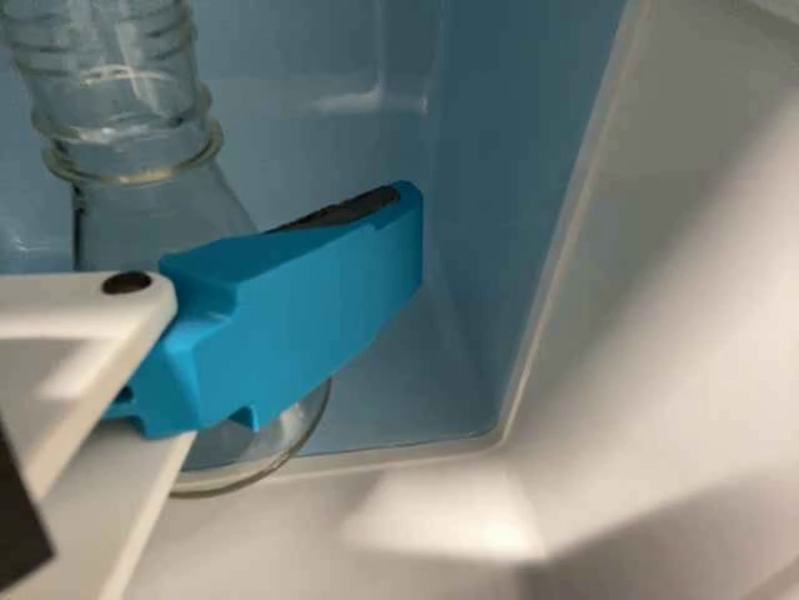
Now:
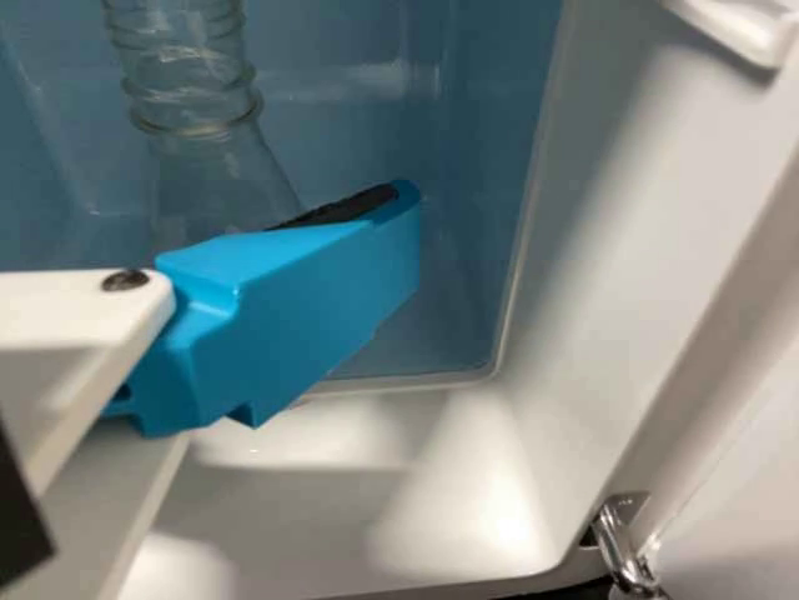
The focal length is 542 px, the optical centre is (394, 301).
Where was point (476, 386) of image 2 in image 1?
[478, 457]
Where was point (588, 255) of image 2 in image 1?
[639, 340]
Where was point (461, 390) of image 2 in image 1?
[461, 463]
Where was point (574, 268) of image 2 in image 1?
[617, 350]
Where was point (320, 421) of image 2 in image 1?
[298, 508]
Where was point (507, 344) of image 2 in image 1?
[515, 411]
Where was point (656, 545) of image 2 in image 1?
out of view
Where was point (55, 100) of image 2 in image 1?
out of view
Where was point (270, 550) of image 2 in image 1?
out of view
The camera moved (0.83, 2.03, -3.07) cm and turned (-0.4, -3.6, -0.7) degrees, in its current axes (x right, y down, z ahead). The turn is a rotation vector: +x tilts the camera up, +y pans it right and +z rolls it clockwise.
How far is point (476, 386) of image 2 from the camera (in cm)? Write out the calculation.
In image 1: (478, 457)
Lens distortion: small
With the camera's turn undone = (478, 457) rotated by (0.4, 3.6, 0.7) degrees = (511, 456)
Parallax in y = 456 - 386 = 70 px
Pixels from centre = 456 - 301 = 155 px
Depth = (focal length * move down - pixels from centre * move ahead) / parallax = (542 * 2.03 - 155 * (-3.07)) / 70 = (1100.26 - (-475.85)) / 70 = 1576.11 / 70 = 22.5 cm
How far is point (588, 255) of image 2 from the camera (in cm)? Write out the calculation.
In image 1: (639, 340)
Lens distortion: small
With the camera's turn undone = (639, 340) rotated by (0.4, 3.6, 0.7) degrees = (681, 341)
Parallax in x = 681 - 588 = 93 px
Pixels from centre = 681 - 394 = 287 px
Depth = (focal length * move right - pixels from centre * move ahead) / parallax = (542 * 0.83 - 287 * (-3.07)) / 93 = (449.86 - (-881.09)) / 93 = 1330.95 / 93 = 14.3 cm
